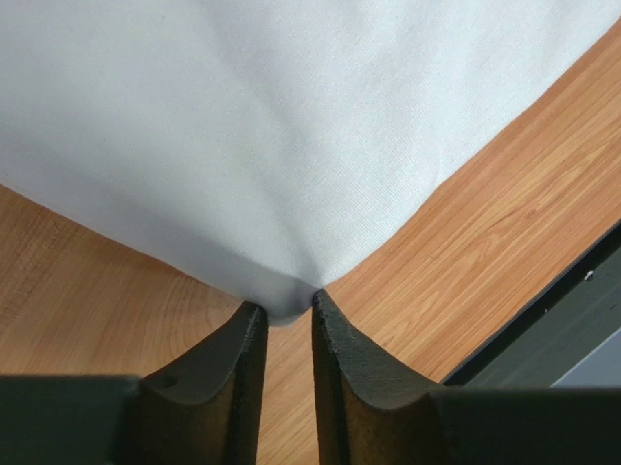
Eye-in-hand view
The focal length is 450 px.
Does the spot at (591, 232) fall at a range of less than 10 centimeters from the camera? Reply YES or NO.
NO

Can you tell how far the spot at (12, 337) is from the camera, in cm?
11.6 centimeters

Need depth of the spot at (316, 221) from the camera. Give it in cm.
13.4 centimeters

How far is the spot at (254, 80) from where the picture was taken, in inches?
3.9 inches

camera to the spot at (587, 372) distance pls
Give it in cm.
38.9 centimeters

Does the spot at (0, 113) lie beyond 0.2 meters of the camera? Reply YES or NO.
NO

